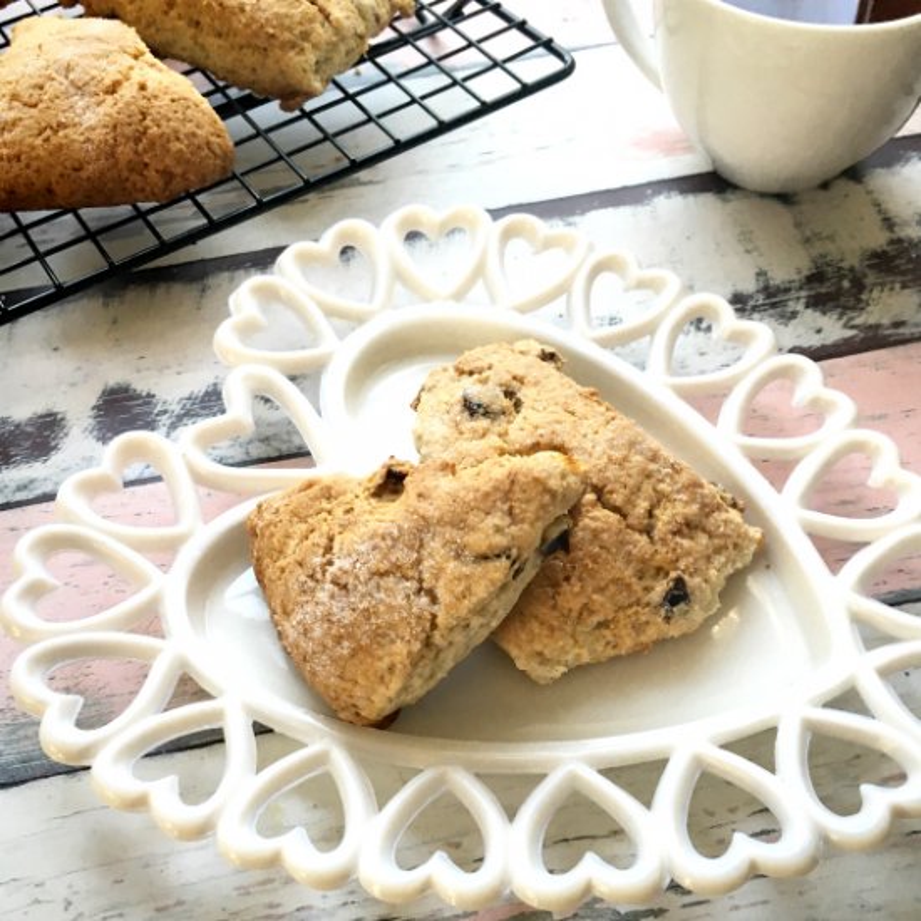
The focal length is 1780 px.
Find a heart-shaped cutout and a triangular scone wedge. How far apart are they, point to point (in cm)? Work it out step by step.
Heart-shaped cutout: pixel (72, 704), depth ≈ 39.6 cm
Triangular scone wedge: pixel (617, 518), depth ≈ 42.9 cm
Gap across the image ≈ 13.1 cm
Depth gap = 42.9 − 39.6 = 3.3 cm
Distance = √(gap across the image² + depth gap²) = √(13.1² + 3.3²) = 13.5 cm
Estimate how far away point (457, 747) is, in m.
0.401
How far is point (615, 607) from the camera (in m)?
0.420
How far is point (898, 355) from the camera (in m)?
0.528
